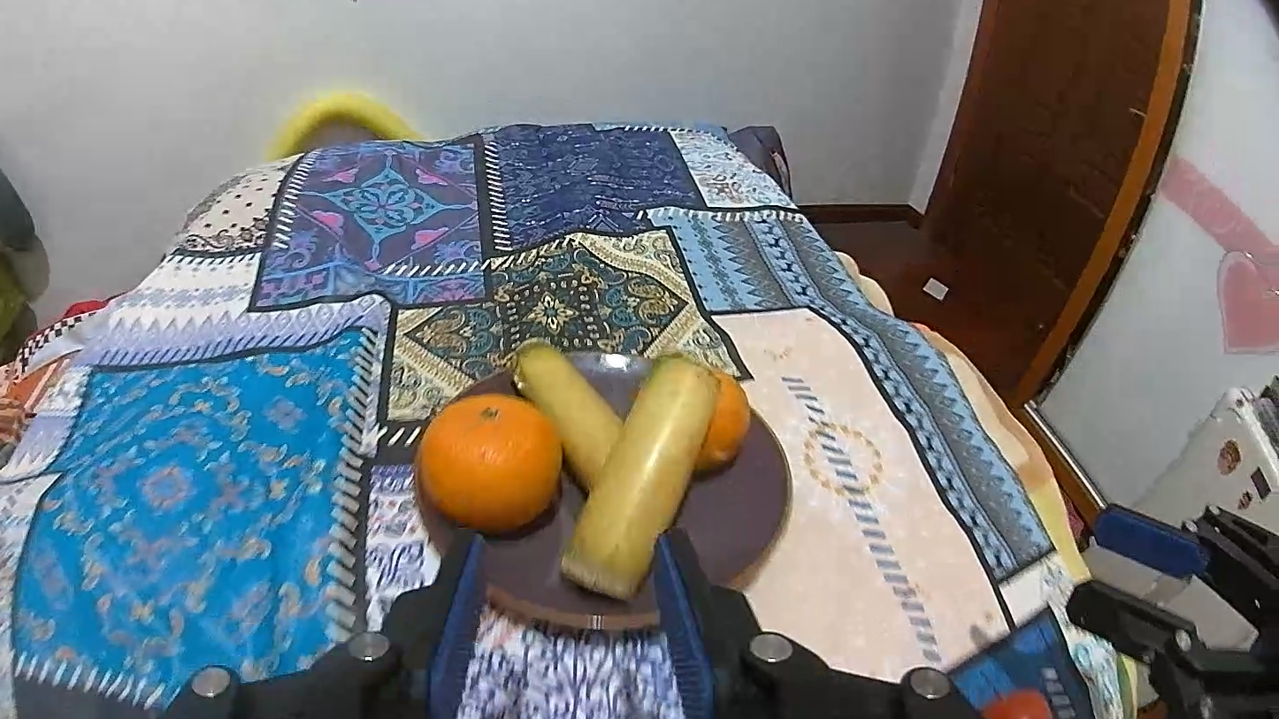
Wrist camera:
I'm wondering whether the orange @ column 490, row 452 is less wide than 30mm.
no
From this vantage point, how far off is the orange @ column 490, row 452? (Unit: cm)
23.3cm
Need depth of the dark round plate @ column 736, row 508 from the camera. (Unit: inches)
10.5in
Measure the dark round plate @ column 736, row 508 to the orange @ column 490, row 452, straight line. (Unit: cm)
12.8cm
